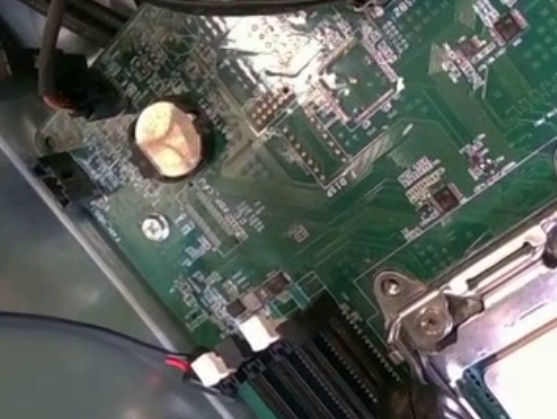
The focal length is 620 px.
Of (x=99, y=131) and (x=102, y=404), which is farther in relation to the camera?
(x=99, y=131)

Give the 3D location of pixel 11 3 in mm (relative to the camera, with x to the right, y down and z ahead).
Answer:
(-81, -63, 204)

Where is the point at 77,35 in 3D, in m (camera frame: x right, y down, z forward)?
(-0.056, -0.049, 0.187)

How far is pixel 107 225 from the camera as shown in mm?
193

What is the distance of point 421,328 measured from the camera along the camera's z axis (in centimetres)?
15.2

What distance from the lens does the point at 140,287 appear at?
0.192m

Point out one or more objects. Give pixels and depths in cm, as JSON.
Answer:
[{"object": "motherboard", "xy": [375, 93], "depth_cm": 14.9}]

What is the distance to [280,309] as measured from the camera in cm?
17.6

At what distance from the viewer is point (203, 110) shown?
0.169m

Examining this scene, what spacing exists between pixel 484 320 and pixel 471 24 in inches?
2.73

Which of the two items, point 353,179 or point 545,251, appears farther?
point 353,179

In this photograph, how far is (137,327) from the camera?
0.605 ft

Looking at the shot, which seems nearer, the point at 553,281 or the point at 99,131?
the point at 553,281

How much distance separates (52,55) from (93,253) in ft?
0.205

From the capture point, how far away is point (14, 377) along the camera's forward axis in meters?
0.150

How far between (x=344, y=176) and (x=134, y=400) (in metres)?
0.082

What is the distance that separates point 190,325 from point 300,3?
106 millimetres

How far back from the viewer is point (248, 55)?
159mm
